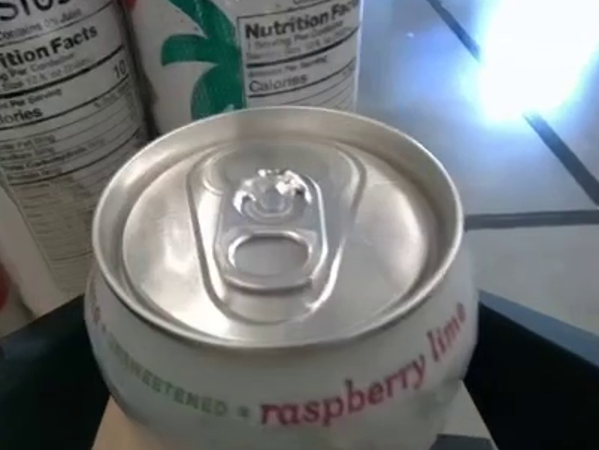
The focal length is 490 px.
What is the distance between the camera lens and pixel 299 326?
0.066 m

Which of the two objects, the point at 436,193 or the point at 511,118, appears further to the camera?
the point at 511,118

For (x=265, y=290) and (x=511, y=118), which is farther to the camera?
(x=511, y=118)

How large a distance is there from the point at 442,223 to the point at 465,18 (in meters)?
3.350

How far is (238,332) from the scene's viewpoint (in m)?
0.064

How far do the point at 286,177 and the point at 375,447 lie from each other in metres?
0.045

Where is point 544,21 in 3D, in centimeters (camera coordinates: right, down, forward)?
(140.6, -117.5, 296.7)

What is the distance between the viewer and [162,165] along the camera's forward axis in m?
0.085

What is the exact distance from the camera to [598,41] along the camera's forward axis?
2.765 meters

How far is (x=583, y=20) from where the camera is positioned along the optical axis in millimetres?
2976

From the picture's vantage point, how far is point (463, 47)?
2726 millimetres

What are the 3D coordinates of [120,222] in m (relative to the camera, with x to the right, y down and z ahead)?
(-0.030, -0.001, 0.078)

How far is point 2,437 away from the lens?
5.8cm

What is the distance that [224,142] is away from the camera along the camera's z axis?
0.090 meters

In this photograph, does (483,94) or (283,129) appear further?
(483,94)

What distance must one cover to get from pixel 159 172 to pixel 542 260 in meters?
1.652

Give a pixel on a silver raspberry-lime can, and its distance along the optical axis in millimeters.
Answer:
(275,245), 73 millimeters

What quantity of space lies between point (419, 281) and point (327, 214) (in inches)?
0.69
